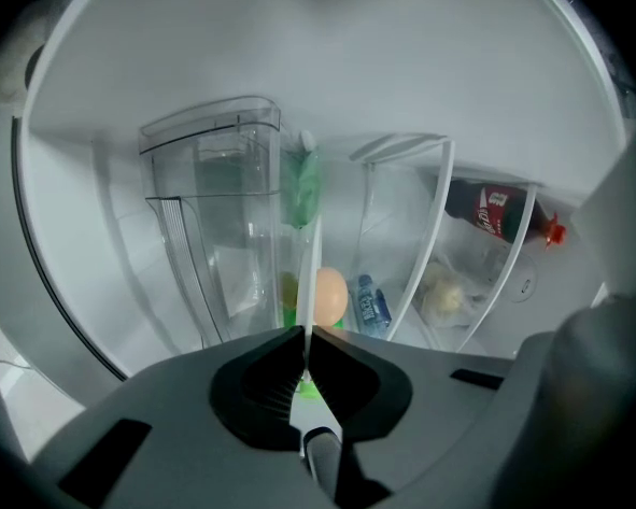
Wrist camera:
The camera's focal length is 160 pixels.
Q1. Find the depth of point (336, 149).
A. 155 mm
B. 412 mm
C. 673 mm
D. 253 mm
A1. D.

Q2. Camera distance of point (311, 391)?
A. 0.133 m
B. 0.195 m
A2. B.

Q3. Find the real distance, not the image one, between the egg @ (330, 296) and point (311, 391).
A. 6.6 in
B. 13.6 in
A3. A.

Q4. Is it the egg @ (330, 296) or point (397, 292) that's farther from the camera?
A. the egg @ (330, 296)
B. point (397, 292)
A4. B.

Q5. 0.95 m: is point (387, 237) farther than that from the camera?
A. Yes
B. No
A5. B.

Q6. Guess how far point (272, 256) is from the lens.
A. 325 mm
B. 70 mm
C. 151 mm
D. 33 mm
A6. C.

